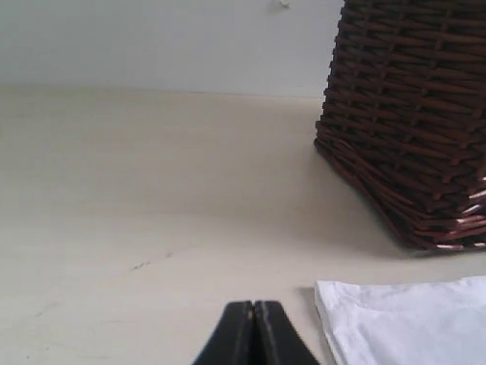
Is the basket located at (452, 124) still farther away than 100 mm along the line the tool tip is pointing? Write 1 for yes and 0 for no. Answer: 1
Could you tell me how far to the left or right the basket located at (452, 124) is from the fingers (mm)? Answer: Right by 157 mm
